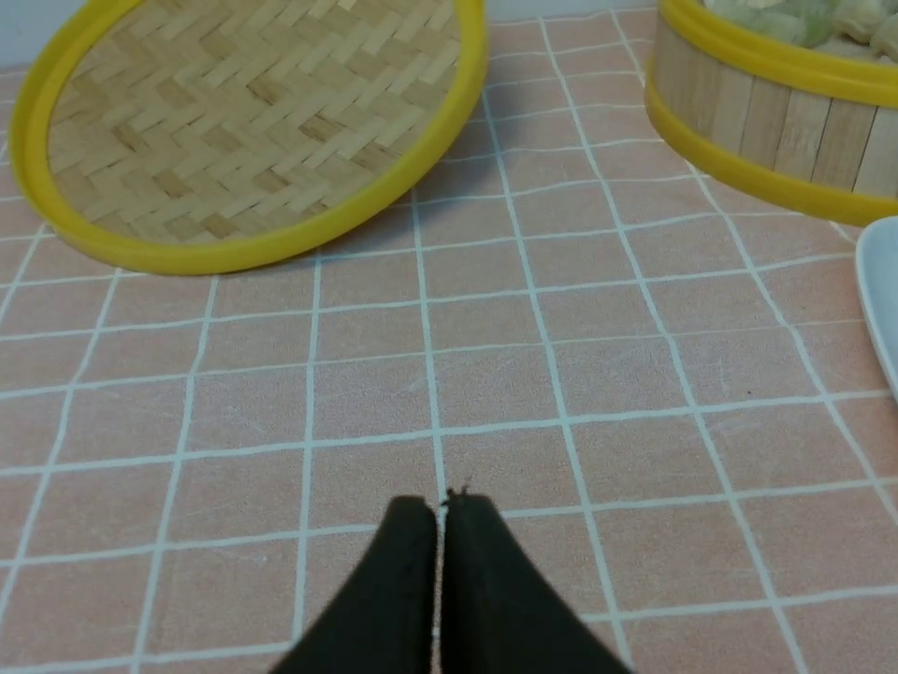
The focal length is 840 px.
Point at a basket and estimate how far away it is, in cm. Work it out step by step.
Position in the image: (860, 141)
Endpoints: (812, 214), (848, 59)
Apparent size = √((848 - 812)² + (214 - 59)²) = 159 px
Physical size ≈ 7.0 cm
Depth = focal length × physical size / apparent size = 840 × 7.0 / 159 = 37.0 cm
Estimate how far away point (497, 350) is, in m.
0.34
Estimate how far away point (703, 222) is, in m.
0.39
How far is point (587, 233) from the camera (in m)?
0.40
